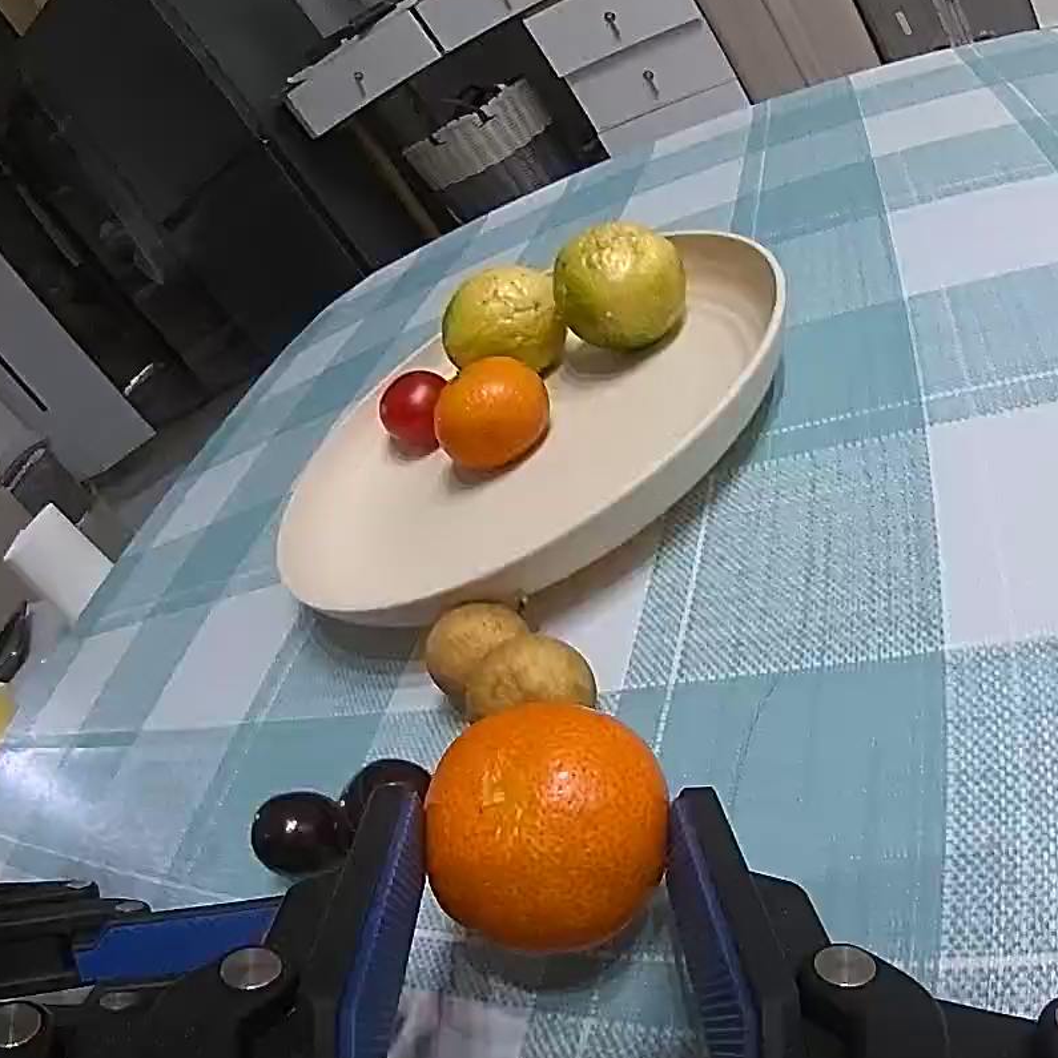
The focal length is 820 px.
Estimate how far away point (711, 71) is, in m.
1.377
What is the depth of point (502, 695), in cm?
17.0
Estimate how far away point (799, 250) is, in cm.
28.8
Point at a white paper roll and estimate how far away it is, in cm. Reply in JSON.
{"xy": [56, 562], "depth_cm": 65.8}
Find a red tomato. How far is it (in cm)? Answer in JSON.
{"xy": [405, 405], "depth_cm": 31.2}
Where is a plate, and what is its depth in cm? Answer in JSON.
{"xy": [389, 538], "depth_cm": 29.2}
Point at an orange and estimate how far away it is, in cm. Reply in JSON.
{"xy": [544, 813], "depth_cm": 11.2}
